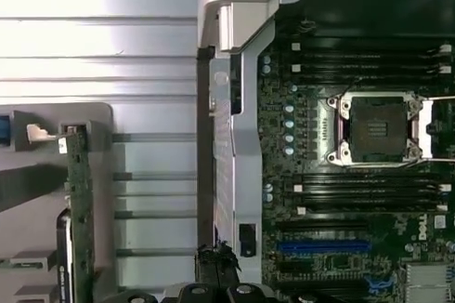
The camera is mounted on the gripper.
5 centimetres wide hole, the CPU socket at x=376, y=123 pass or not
no
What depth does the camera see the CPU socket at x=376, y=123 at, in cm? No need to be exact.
I'd estimate 36 centimetres.
